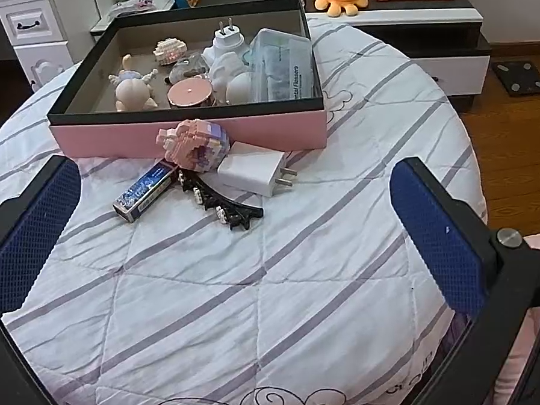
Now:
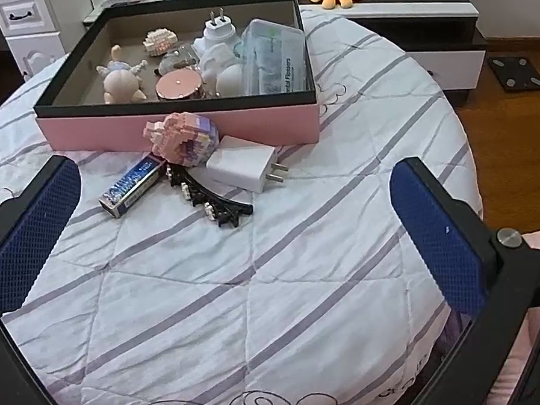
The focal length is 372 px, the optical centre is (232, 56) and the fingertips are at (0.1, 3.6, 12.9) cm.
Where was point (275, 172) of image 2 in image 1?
[284, 177]
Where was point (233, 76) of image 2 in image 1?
[243, 84]
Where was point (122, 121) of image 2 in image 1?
[134, 128]
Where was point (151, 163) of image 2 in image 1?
[163, 169]
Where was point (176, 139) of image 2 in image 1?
[188, 145]
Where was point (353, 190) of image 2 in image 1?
[359, 194]
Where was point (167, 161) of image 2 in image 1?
[179, 167]
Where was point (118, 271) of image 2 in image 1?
[132, 274]
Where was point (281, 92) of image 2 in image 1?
[289, 100]
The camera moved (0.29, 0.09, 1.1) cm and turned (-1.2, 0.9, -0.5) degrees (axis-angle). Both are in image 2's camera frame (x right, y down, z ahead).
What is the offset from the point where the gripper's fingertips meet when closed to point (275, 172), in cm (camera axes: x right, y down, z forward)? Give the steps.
Same point in image 1: (284, 177)
Lens distortion: small
With the camera's turn undone = (284, 177) rotated by (1.2, -0.9, 0.5) degrees = (277, 169)
Parallax in y = 169 − 172 = -3 px, too small to triangulate
Estimated depth ≈ 30.9 cm
Right of the camera ≈ 3.7 cm
Down from the camera ≈ 10.1 cm
From the fingertips = (right, down, depth) − fingertips = (3.7, 10.1, 30.9) − (0.1, 3.6, 12.9) = (3.6, 6.5, 18.0) cm
Between the fingers? no
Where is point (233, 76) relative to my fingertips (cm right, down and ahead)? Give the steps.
Same point in image 1: (243, 84)
Lens distortion: small
With the camera's turn undone = (243, 84) rotated by (1.2, -0.9, 0.5) degrees = (237, 76)
Parallax in x = 237 − 233 = 4 px, too small to triangulate
Estimated depth ≈ 36.9 cm
Right of the camera = (x − centre x) × depth / focal length = (233 − 232) × 36.9 / 372 = 0.1 cm
Down from the camera = (y − centre y) × depth / focal length = (76 − 56) × 36.9 / 372 = 2.0 cm
From the fingertips = (right, down, depth) − fingertips = (0.1, 2.0, 36.9) − (0.1, 3.6, 12.9) = (0.0, -1.6, 24.0) cm
Between the fingers? no
